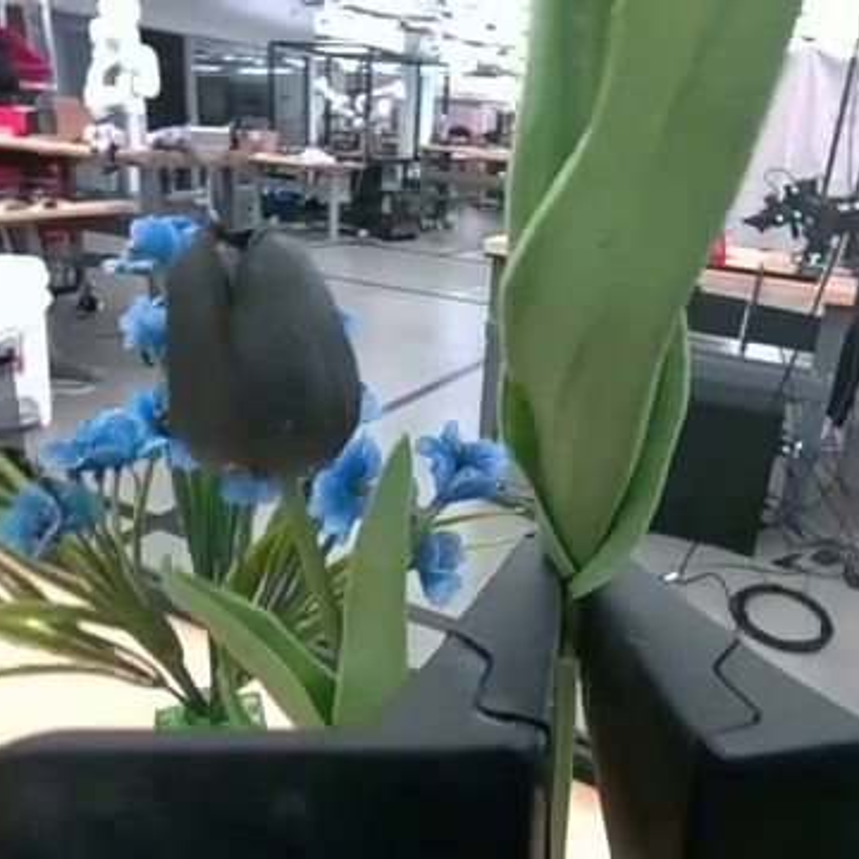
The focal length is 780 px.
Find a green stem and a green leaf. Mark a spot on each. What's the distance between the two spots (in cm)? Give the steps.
Green stem: pixel (292, 499), depth ~ 16.3 cm
Green leaf: pixel (270, 654), depth ~ 16.1 cm
Gap across the image ~ 3.3 cm
Depth gap = 16.3 - 16.1 = 0.2 cm
Total distance = sqrt(gap across the image**2 + depth gap**2) = sqrt(3.3**2 + 0.2**2) = 3.3 cm
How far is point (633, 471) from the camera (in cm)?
9.5
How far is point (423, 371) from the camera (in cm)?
379.9
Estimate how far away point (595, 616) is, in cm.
8.7
